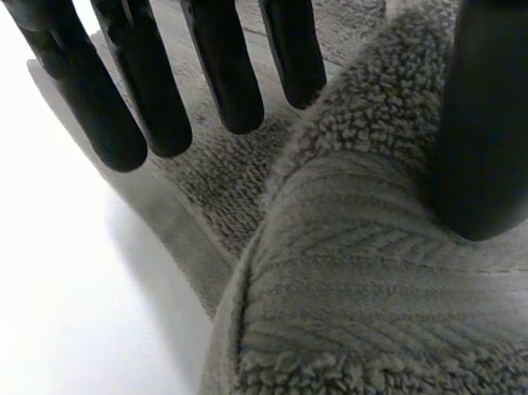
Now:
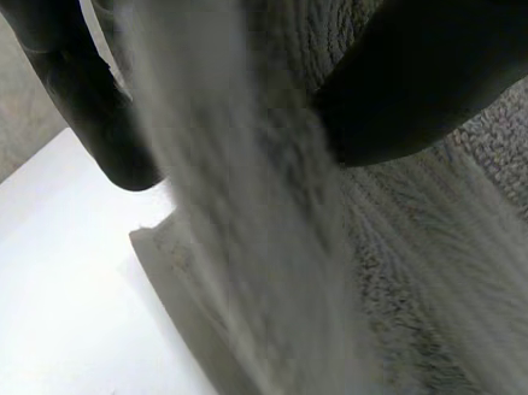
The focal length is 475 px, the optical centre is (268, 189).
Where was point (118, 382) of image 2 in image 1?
out of view
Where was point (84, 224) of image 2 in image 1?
out of view
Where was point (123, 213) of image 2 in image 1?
out of view
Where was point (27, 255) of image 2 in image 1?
out of view
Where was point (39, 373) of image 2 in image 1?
out of view
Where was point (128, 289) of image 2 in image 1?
out of view
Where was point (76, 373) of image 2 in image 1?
out of view
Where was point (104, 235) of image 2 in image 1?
out of view
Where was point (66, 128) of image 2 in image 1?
out of view
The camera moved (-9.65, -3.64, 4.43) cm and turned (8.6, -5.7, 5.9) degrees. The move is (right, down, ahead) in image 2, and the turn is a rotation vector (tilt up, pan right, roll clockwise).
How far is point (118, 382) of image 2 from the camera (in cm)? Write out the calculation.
In image 1: out of view, so can't triangulate
Depth ≈ 28.6 cm
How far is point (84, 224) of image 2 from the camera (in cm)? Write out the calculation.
In image 1: out of view, so can't triangulate
Depth ≈ 40.7 cm
